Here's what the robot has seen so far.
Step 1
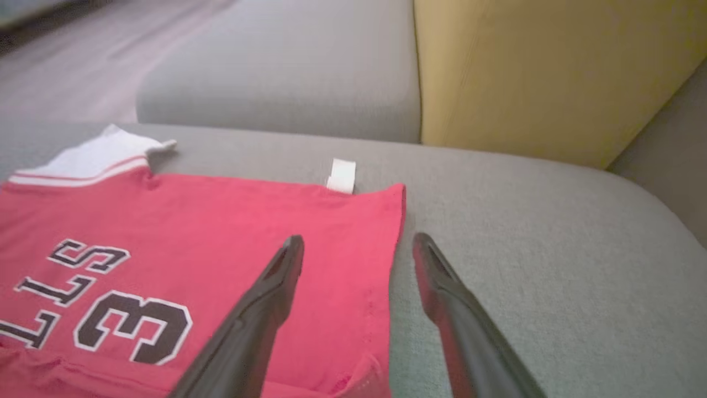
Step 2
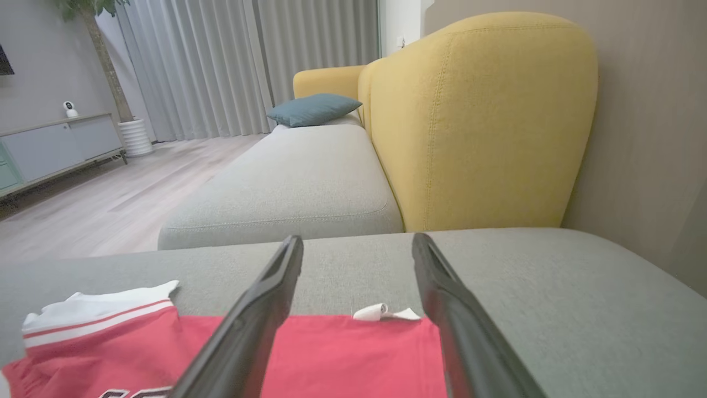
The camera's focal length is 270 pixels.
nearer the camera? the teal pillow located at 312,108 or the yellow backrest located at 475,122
The yellow backrest.
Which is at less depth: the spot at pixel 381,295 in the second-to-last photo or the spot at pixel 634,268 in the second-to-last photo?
The spot at pixel 381,295 in the second-to-last photo.
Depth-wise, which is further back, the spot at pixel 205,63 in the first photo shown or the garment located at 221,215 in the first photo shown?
The spot at pixel 205,63 in the first photo shown.
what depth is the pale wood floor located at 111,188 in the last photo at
196.4 cm.
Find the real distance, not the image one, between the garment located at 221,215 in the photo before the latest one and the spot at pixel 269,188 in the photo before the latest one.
5.0 cm.
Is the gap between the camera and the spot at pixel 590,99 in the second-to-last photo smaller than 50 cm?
Yes.
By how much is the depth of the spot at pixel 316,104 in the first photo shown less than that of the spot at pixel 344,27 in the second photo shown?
264.8 cm.
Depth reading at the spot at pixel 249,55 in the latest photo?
319.0 cm.
